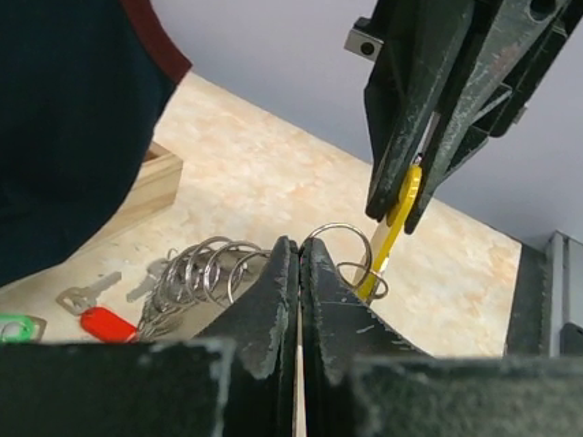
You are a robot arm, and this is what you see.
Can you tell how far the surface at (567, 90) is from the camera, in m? 0.646m.
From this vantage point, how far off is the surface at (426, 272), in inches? 21.6in.
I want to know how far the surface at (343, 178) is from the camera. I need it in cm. 65.9cm.
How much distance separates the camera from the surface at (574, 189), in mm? 690mm.
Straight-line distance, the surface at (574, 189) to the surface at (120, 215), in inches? 22.4in.
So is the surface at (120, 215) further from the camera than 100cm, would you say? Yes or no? No.
